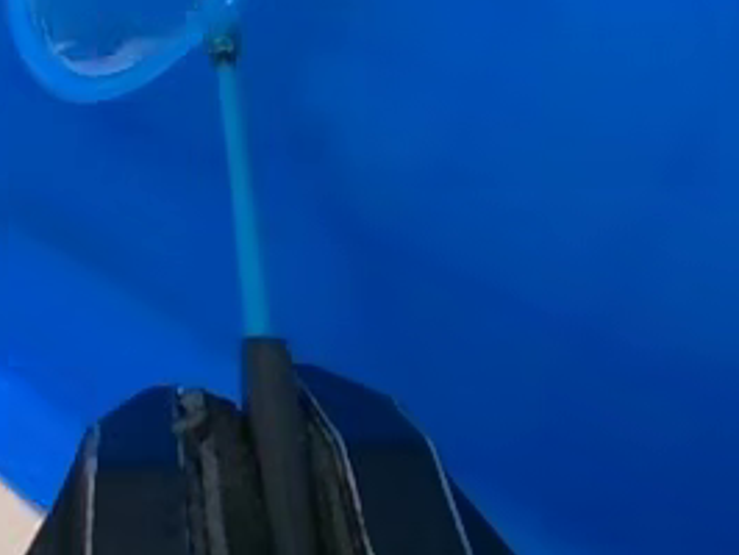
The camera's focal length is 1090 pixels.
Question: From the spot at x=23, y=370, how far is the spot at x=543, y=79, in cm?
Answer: approx. 8.4 cm

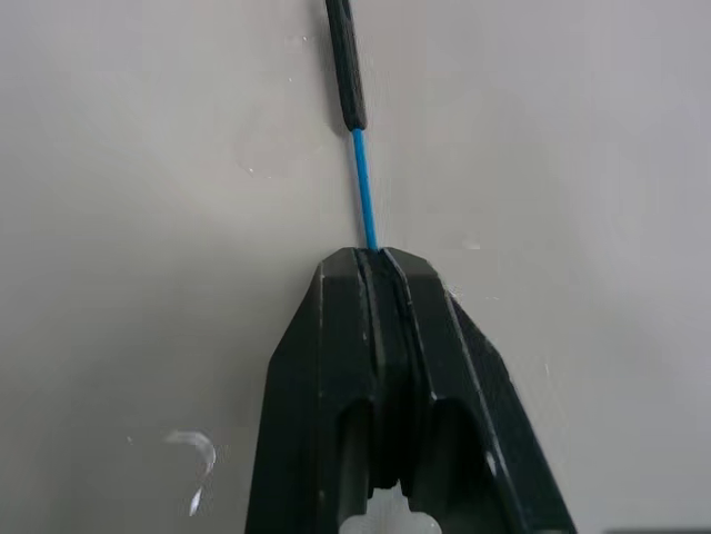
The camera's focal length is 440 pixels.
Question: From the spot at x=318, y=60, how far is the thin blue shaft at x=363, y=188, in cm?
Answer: approx. 3.7 cm

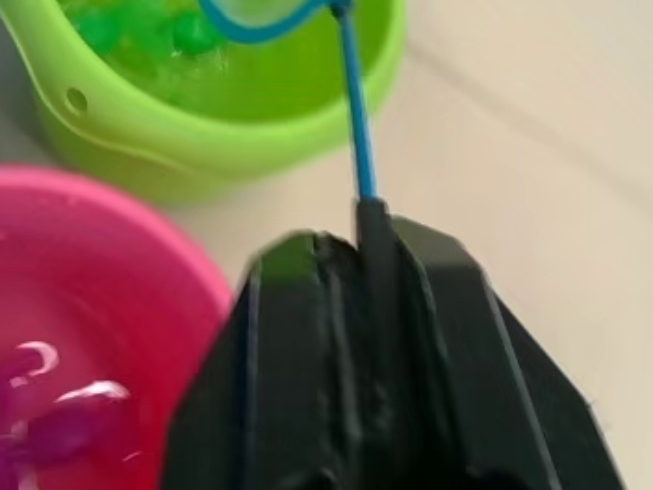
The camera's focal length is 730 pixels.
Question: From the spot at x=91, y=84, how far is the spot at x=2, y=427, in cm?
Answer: approx. 9.9 cm

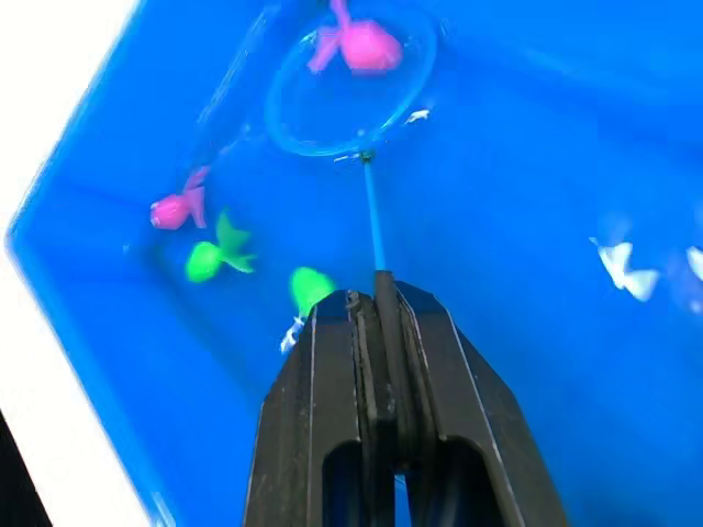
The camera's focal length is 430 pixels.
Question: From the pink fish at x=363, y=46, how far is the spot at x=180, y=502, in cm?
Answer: approx. 16.8 cm

